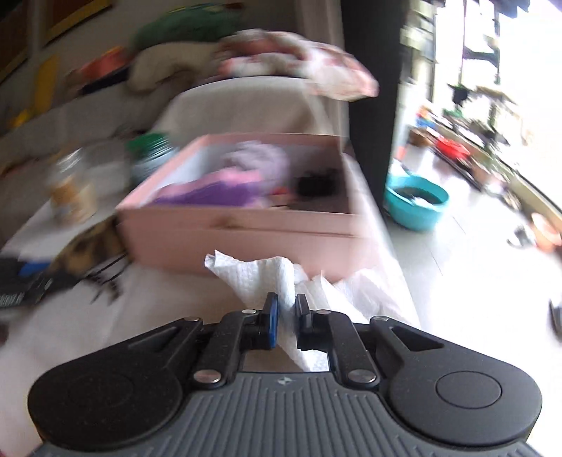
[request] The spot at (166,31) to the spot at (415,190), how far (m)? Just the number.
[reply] 1.45
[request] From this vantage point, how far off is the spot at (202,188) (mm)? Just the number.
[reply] 195
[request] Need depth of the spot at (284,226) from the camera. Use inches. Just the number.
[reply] 7
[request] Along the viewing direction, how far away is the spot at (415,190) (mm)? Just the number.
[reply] 1305
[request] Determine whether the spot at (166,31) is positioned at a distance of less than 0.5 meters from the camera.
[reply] nope
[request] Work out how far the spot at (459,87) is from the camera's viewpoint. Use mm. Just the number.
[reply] 1625
